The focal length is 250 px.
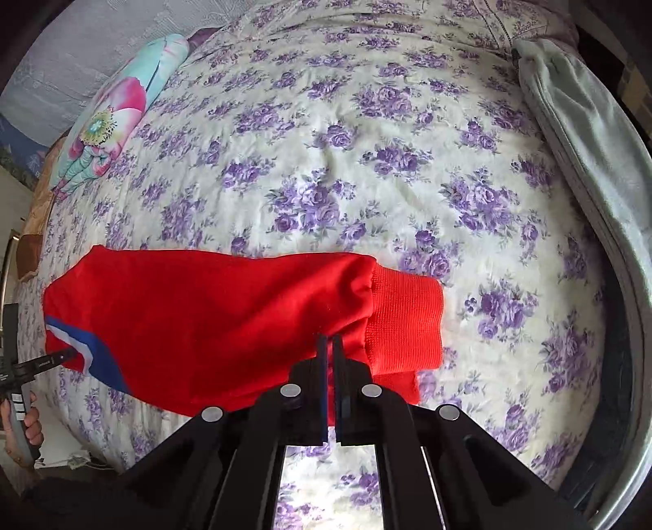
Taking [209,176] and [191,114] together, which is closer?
[209,176]

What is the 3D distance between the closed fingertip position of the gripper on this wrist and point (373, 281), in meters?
0.062

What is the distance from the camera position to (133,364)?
208 millimetres

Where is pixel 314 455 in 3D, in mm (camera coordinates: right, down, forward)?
(-10, 136, 159)

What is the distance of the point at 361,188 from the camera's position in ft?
0.692

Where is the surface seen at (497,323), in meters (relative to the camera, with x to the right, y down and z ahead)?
(0.129, 0.035, 0.158)

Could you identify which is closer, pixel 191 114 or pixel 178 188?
pixel 178 188

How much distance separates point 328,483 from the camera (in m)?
0.150

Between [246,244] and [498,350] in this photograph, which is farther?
[246,244]

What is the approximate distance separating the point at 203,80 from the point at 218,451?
0.599 m

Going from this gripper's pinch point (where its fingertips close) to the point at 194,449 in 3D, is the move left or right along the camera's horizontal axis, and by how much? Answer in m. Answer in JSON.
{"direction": "left", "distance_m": 0.038}

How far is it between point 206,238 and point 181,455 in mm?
215

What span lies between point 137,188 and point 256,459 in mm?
417

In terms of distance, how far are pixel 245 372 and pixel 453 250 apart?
0.612ft

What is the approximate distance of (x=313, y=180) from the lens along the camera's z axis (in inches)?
8.77

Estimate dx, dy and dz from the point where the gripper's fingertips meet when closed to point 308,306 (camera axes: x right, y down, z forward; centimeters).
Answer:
(-1.4, -1.6, 4.5)

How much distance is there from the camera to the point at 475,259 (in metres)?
0.174

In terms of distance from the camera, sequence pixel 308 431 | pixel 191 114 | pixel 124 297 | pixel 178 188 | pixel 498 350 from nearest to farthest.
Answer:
pixel 308 431, pixel 498 350, pixel 124 297, pixel 178 188, pixel 191 114

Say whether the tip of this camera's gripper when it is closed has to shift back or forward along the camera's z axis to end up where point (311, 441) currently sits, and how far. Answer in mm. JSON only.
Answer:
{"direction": "back", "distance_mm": 63}

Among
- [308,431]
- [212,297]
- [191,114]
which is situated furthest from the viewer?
[191,114]

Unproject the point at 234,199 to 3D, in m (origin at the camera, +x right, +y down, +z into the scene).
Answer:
(-0.093, -0.078, 0.232)

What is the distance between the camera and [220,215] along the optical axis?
231 millimetres

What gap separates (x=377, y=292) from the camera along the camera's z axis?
0.553 ft

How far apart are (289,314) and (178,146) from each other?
324 mm

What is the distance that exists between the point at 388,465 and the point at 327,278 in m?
0.136

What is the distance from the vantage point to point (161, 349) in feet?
0.672

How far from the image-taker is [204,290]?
0.207 m
